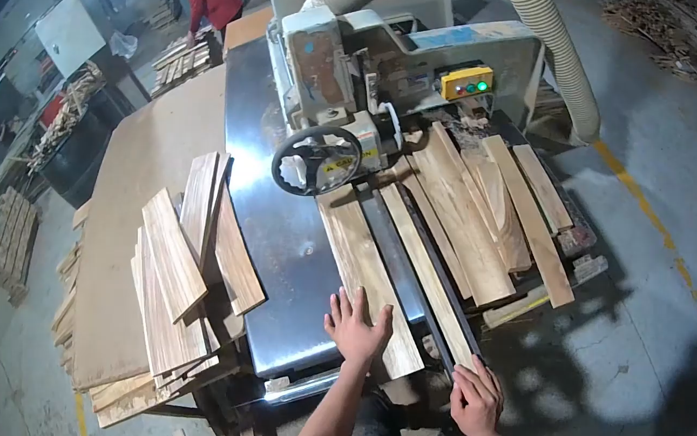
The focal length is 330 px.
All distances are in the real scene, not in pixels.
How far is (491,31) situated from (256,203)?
820mm

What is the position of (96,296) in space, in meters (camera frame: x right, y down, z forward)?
(-0.926, 0.248, 0.920)

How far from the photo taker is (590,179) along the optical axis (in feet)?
5.714

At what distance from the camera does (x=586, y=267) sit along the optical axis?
0.686 meters

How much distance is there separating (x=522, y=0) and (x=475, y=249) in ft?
2.473

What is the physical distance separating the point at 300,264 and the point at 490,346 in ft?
3.412

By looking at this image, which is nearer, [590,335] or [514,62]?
[514,62]

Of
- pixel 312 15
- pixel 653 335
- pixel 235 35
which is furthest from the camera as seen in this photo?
pixel 235 35

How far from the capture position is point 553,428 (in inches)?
42.35

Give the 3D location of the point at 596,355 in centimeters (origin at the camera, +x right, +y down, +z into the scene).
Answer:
(119.5, 64.6, 117.3)

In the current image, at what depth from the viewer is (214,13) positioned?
89.84 inches

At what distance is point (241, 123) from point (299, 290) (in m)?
0.716

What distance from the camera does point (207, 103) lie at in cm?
134.5

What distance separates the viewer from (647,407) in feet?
3.122

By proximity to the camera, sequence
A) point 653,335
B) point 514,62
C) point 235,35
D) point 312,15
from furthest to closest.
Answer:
point 235,35 → point 653,335 → point 514,62 → point 312,15

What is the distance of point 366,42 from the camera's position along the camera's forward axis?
73.1 centimetres

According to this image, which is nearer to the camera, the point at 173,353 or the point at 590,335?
the point at 173,353

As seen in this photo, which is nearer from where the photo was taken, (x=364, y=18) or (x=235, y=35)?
(x=364, y=18)

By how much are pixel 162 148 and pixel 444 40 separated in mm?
1158

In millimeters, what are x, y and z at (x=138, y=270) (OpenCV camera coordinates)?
(-645, 140, 855)

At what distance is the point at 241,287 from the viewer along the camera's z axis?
2.542 feet

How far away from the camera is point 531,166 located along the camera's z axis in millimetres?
786

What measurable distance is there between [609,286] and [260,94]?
1.914 m
